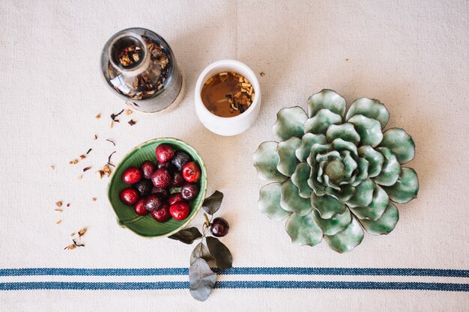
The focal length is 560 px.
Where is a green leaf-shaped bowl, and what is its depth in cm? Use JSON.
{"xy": [147, 220], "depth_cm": 67.6}
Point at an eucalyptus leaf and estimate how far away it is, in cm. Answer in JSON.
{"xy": [201, 280], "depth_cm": 69.3}
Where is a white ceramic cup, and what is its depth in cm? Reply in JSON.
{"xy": [228, 121], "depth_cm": 65.3}
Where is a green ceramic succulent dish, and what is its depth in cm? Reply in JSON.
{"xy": [336, 170], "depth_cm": 64.0}
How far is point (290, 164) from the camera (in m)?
0.651
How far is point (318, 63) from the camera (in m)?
0.728
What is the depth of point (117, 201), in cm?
66.3
